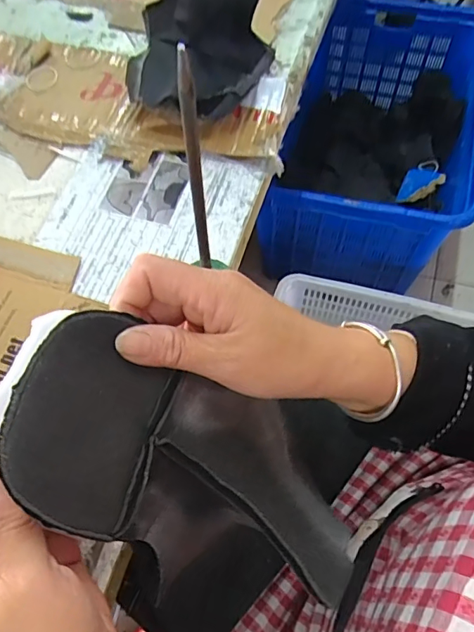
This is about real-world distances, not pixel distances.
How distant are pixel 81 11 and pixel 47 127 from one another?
25.4cm

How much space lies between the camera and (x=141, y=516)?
0.251 meters

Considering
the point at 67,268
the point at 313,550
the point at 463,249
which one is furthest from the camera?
the point at 463,249

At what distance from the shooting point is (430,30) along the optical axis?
4.770 ft

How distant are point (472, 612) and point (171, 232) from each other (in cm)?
44.1

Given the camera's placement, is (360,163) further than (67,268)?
Yes

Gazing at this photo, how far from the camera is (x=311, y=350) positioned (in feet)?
0.867

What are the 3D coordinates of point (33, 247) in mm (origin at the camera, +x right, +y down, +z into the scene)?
(-221, -70, 526)

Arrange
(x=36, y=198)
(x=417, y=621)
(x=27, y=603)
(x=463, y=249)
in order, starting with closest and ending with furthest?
(x=27, y=603) → (x=417, y=621) → (x=36, y=198) → (x=463, y=249)

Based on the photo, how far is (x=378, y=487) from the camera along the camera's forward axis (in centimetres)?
44.5

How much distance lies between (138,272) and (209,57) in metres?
0.467

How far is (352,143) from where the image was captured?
61.42 inches

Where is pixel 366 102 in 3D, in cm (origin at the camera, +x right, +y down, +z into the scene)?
(40.1, -64.8, 163.5)

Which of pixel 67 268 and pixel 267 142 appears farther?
pixel 267 142

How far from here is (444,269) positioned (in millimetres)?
1431

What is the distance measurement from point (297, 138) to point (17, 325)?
1295 mm

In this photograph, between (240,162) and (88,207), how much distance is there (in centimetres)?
18.1

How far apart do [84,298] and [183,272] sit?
0.870 feet

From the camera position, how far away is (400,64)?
1.553 m

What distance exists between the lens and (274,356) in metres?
0.256

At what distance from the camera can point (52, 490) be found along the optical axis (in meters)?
0.217

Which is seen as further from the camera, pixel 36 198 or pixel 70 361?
pixel 36 198

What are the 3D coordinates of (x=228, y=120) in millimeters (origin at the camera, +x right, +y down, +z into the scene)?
(-12, -229, 620)
